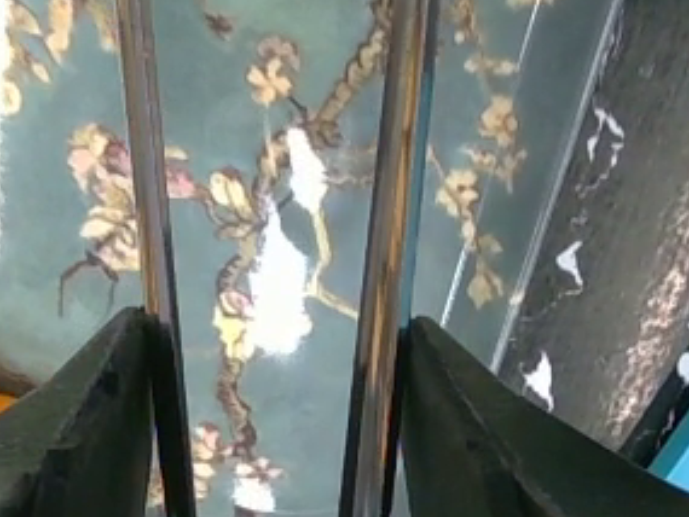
1. Now find how far the surface at (25,445) is from the surface at (593,206).
16.7 centimetres
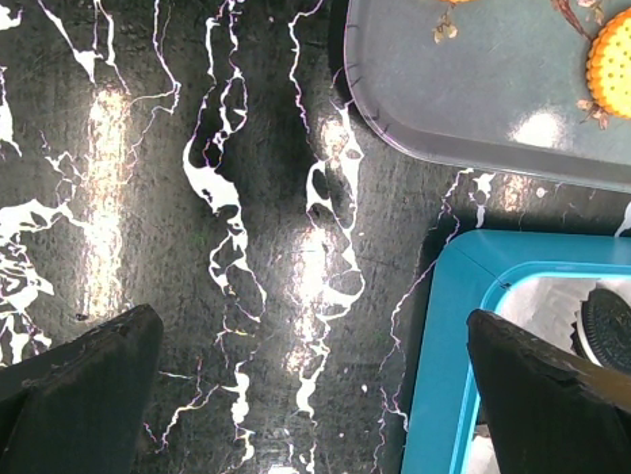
2. Now find how far the surface at (593,434) is from the surface at (184,126).
19.0 centimetres
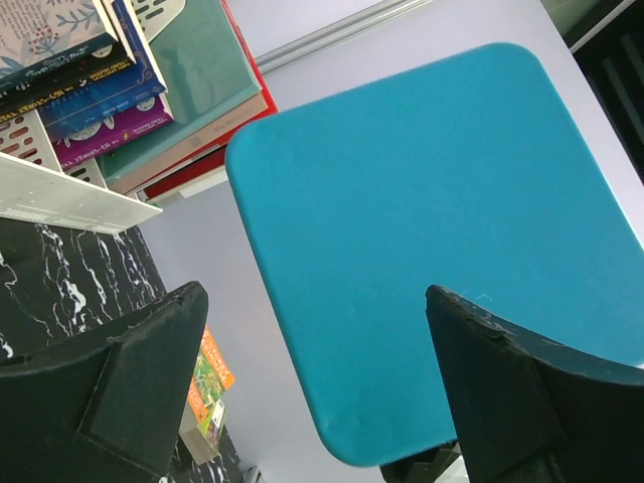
3. Now find how far the surface at (249,247) is from the surface at (252,88).
38.2 centimetres
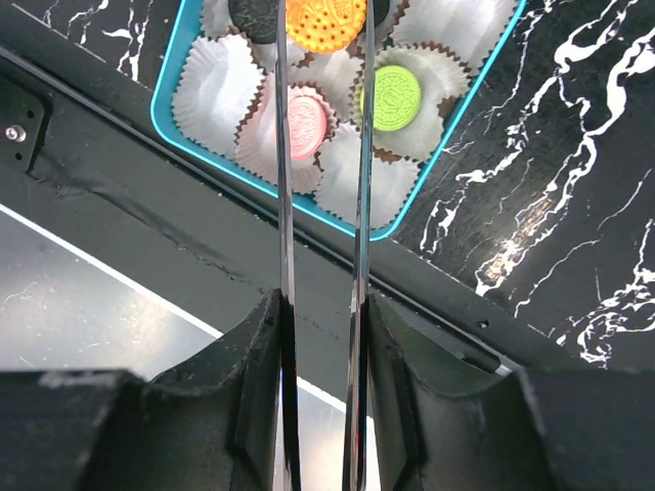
4. Now find how far the surface at (420,176) is from the surface at (258,442).
22.7 centimetres
